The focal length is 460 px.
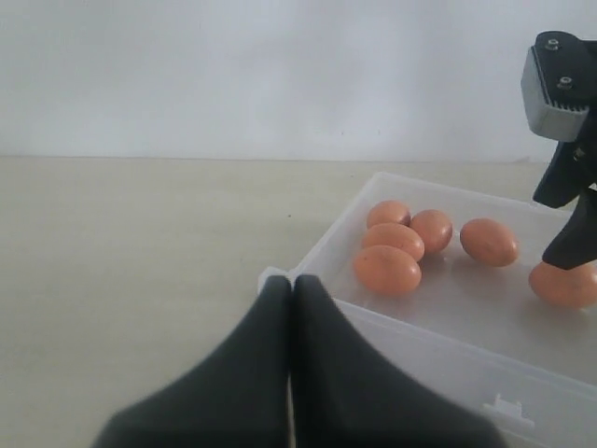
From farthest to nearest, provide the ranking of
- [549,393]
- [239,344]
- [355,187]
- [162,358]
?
[355,187] > [162,358] > [549,393] > [239,344]

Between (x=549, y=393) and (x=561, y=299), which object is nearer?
(x=549, y=393)

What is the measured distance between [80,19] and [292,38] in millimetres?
269

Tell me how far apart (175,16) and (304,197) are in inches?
11.02

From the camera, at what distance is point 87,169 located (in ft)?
2.143

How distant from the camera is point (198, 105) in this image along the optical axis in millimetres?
656

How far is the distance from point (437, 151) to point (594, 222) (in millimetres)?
414

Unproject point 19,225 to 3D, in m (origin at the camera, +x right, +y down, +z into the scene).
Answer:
(-0.309, 0.025, 0.517)

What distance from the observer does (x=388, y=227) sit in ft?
1.375

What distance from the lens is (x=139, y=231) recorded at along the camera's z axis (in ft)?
1.665

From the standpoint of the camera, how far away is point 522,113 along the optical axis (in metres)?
0.652

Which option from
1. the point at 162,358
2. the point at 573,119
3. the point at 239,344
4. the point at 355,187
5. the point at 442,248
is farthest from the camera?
the point at 355,187

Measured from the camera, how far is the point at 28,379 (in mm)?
340

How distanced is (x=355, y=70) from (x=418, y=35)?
8.9cm

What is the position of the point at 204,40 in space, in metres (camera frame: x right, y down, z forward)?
(-0.120, -0.211, 0.600)

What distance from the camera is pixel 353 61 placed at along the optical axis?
614 mm

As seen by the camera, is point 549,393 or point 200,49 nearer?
point 549,393

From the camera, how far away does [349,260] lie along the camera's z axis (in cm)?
43.6

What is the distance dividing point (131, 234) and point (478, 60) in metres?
0.487

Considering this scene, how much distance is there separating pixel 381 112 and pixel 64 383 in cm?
50.6

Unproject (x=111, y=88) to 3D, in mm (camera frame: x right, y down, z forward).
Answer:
(-258, -160, 644)

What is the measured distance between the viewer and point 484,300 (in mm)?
407

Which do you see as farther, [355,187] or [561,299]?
[355,187]
